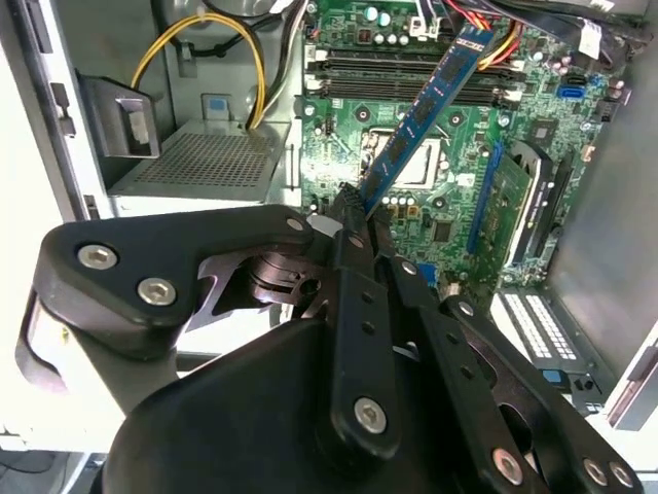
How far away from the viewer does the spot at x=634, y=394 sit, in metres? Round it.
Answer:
0.26
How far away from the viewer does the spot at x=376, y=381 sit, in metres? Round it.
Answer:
0.07
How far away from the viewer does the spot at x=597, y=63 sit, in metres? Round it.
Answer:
0.26
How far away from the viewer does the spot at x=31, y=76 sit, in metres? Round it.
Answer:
0.17
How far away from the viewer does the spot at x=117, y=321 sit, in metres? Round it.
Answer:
0.07
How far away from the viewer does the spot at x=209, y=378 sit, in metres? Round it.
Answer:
0.07
